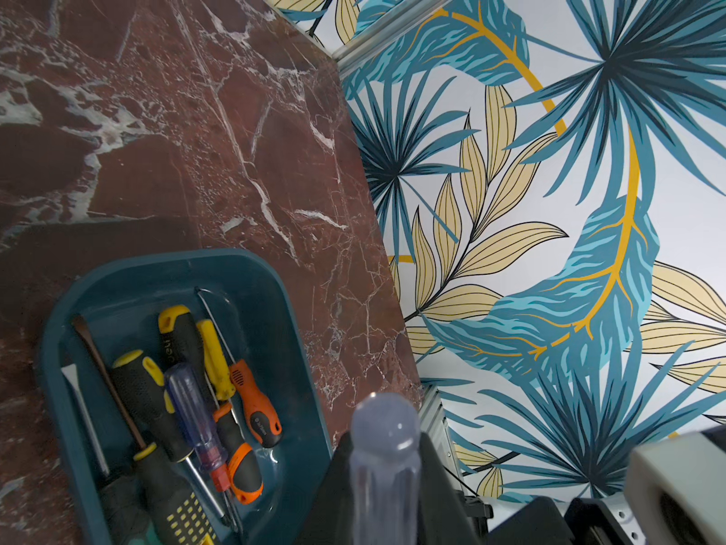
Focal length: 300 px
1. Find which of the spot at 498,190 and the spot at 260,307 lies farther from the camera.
the spot at 498,190
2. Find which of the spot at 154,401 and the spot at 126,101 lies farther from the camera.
the spot at 126,101
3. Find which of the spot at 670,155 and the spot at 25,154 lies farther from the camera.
the spot at 670,155
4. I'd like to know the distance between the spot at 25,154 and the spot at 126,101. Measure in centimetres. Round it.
9 centimetres
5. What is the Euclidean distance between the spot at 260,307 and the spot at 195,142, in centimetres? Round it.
18 centimetres
